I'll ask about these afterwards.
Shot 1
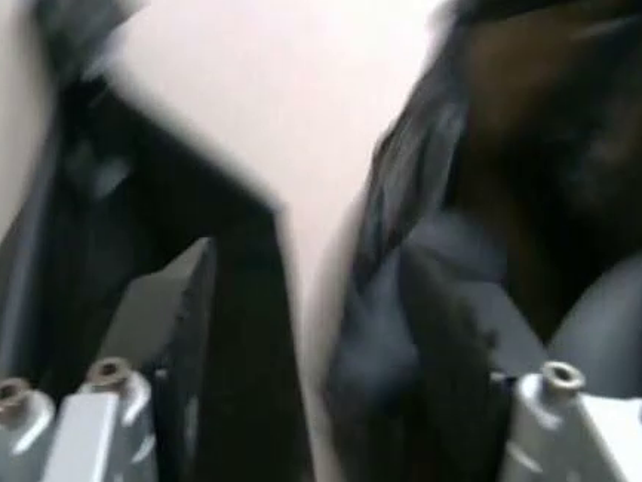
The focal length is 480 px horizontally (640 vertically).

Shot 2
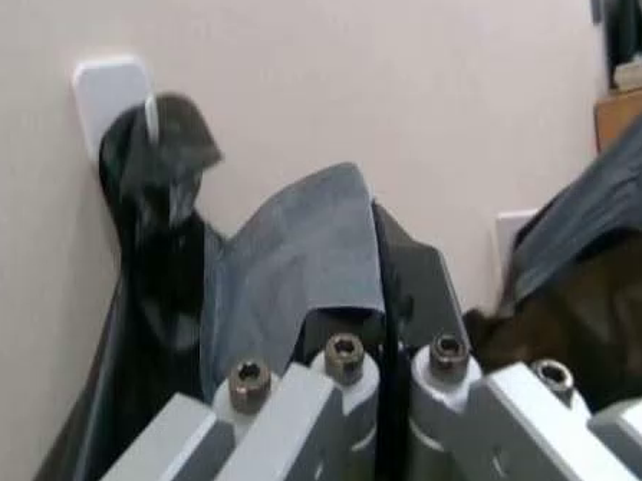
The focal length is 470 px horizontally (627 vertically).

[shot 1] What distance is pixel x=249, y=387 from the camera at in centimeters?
Roughly 43.6 cm from the viewpoint.

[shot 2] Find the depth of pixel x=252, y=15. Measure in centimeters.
The depth is 40.4 cm.

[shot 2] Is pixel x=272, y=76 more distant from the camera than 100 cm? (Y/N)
N.

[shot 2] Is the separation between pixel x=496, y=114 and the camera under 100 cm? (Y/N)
Y.

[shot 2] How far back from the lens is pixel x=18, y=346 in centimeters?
About 25.4 cm.

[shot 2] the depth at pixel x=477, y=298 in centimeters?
74.0 cm from the camera.

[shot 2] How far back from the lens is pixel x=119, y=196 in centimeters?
Roughly 28.2 cm.

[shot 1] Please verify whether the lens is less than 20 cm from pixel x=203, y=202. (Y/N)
N.

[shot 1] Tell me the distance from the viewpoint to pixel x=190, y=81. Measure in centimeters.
Pixel x=190, y=81 sits about 45.5 cm away.

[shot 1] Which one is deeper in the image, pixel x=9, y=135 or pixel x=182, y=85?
Probably pixel x=182, y=85.

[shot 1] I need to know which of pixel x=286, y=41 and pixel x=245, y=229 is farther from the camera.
That would be pixel x=286, y=41.

